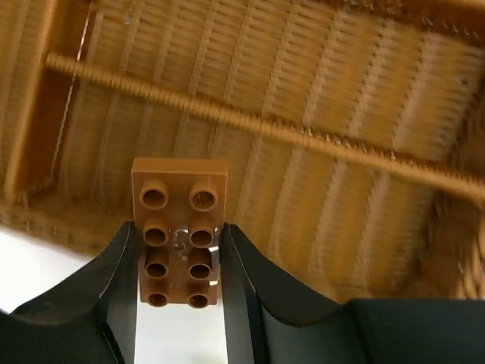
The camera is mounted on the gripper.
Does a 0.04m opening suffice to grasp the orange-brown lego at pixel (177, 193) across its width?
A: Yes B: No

A: Yes

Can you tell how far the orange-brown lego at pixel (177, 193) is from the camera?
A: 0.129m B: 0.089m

A: 0.129m

